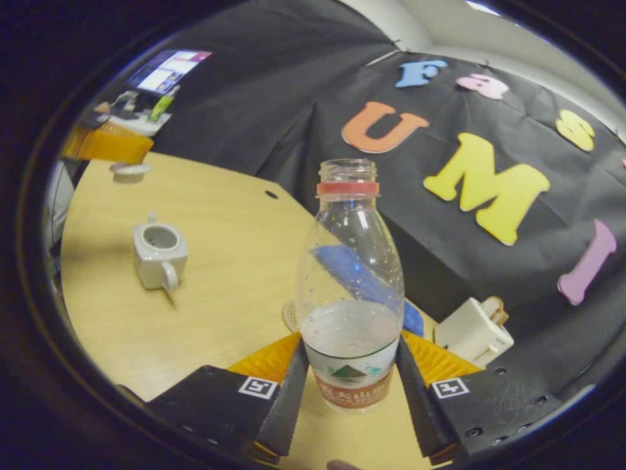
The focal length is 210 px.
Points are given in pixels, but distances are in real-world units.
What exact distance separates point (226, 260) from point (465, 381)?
33.3cm

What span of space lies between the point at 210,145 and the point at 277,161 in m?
0.358

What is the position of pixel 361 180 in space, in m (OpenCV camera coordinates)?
(0.023, -0.031, 0.101)

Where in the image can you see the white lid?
[129,171]

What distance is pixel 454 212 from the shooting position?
0.562 metres

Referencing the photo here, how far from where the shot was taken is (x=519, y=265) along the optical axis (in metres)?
0.399

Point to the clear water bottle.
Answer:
(351, 287)

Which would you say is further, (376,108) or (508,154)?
(376,108)

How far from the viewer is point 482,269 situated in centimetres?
47.6

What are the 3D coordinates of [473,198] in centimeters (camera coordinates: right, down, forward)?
(49.3, -14.6, 52.9)

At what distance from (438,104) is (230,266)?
1.018 meters

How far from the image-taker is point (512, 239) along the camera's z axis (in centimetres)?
42.7

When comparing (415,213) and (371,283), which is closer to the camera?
(371,283)

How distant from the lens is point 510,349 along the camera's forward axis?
34.8cm

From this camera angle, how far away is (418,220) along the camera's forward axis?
63.0 cm

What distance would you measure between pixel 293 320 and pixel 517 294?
632 mm

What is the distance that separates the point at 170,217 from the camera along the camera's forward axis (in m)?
0.329

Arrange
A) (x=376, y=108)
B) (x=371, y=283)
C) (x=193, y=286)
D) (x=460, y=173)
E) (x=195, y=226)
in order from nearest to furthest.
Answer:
(x=371, y=283) → (x=193, y=286) → (x=195, y=226) → (x=460, y=173) → (x=376, y=108)

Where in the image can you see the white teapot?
(158, 254)

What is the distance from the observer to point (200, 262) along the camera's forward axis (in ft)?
0.908
